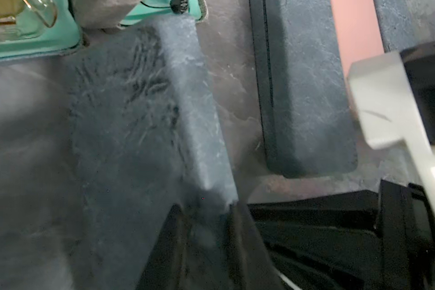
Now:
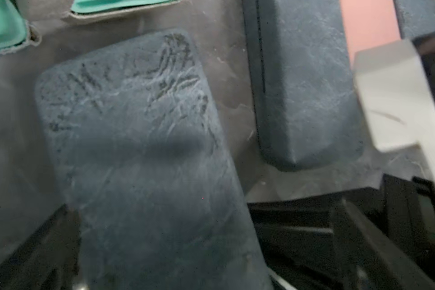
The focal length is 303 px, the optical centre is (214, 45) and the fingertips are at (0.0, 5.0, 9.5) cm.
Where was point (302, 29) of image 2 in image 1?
[306, 52]
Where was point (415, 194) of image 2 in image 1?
[410, 197]
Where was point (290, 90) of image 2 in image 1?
[296, 104]
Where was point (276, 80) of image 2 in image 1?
[283, 94]
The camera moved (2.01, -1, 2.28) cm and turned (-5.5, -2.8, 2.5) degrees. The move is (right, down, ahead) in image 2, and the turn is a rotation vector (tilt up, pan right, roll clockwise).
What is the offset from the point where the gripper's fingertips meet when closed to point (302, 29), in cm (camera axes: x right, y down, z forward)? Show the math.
Same point in image 1: (306, 52)
Lens distortion: small
With the camera's turn undone = (306, 52) rotated by (5.5, 2.8, -2.5) degrees = (322, 18)
Disparity in x = 322 - 302 = 20 px
Pixels from centre = 322 - 214 = 108 px
Depth = (focal length · move right - pixels from centre · move ahead) / disparity = (303 · 2.01 - 108 · 2.28) / 20 = (609.03 - 246.24) / 20 = 362.79 / 20 = 18.1 cm
Right of the camera = (x - centre x) · depth / focal length = (302 - 214) · 18.1 / 303 = 5.3 cm
Down from the camera = (y - centre y) · depth / focal length = (29 - 45) · 18.1 / 303 = -1.0 cm
From the fingertips = (right, down, depth) - fingertips = (5.3, -1.0, 18.1) - (0.0, 5.0, 9.5) = (5.3, -6.0, 8.6) cm
Between the fingers? no
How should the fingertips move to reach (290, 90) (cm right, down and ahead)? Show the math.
Same point in image 1: (296, 104)
Lens distortion: small
With the camera's turn undone = (296, 104) rotated by (5.5, 2.8, -2.5) degrees = (313, 71)
Disparity in x = 313 - 290 = 23 px
Pixels from centre = 313 - 214 = 99 px
Depth = (focal length · move right - pixels from centre · move ahead) / disparity = (303 · 2.01 - 99 · 2.28) / 23 = (609.03 - 225.72) / 23 = 383.31 / 23 = 16.7 cm
Right of the camera ≈ 4.2 cm
Down from the camera ≈ 2.3 cm
From the fingertips = (right, down, depth) - fingertips = (4.2, 2.3, 16.7) - (0.0, 5.0, 9.5) = (4.2, -2.7, 7.2) cm
Between the fingers? no
